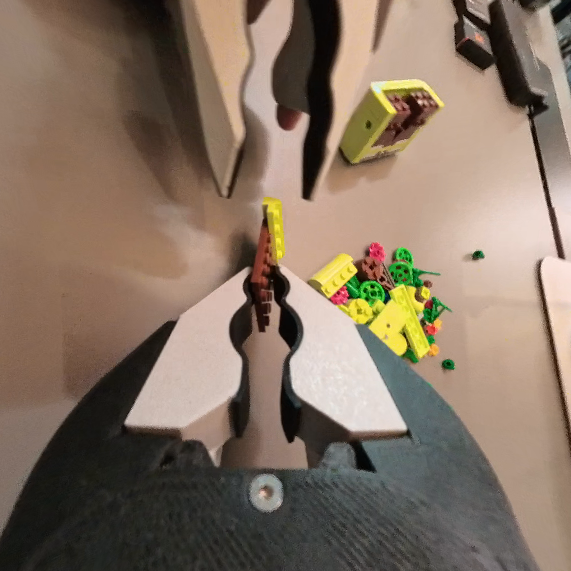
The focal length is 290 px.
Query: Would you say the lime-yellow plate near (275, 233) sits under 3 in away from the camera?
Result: no
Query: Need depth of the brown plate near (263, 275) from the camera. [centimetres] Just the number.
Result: 12.7
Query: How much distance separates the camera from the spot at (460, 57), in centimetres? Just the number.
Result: 34.9
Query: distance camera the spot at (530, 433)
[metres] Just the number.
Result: 0.269
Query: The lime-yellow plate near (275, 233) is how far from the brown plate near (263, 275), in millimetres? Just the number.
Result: 29
